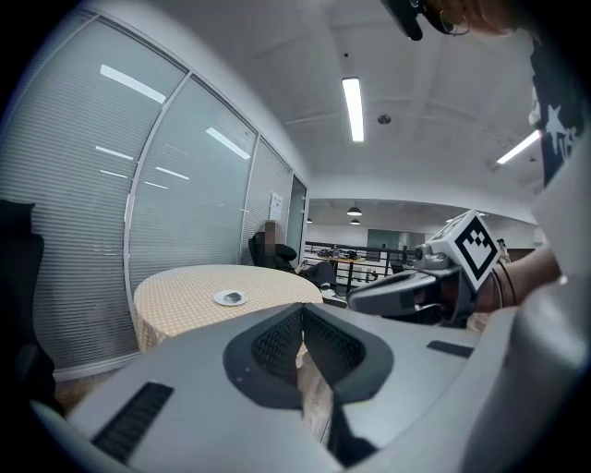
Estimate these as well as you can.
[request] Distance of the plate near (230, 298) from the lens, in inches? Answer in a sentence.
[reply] In this image, the depth of the plate near (230, 298) is roughly 20.9 inches.
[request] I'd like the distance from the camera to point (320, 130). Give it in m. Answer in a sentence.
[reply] In this image, the depth of point (320, 130) is roughly 2.604 metres.
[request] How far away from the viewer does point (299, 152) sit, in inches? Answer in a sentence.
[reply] The camera is separated from point (299, 152) by 108.5 inches.
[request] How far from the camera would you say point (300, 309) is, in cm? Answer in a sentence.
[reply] Relative to the camera, point (300, 309) sits at a depth of 10.0 centimetres.
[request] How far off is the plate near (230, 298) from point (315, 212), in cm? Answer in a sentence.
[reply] The distance from point (315, 212) to the plate near (230, 298) is 521.4 centimetres.
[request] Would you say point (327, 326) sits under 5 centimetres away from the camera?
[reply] No.
